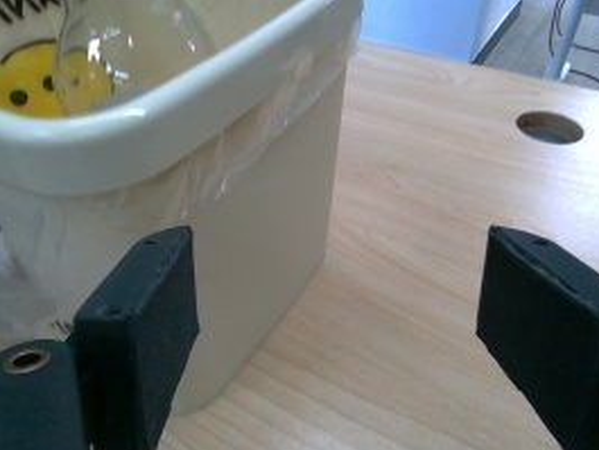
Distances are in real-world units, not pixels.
Going straight from the spot at x=444, y=35 to the spot at x=188, y=78 covers 1.81 metres.
The spot at x=444, y=35 appears at a camera distance of 1.74 metres.
The distance separating the spot at x=200, y=417 and the spot at x=322, y=204 is roughly 0.11 metres.
The direct distance between the spot at x=575, y=3 and the spot at x=552, y=136 works out to 1.49 metres.
From the camera's viewpoint, the closer of the spot at x=322, y=204 and the spot at x=595, y=82 is the spot at x=322, y=204.
The camera depth at the spot at x=200, y=417 is 0.21 metres.
Between the spot at x=575, y=3 and the spot at x=188, y=78, the one more in the foreground is the spot at x=188, y=78.
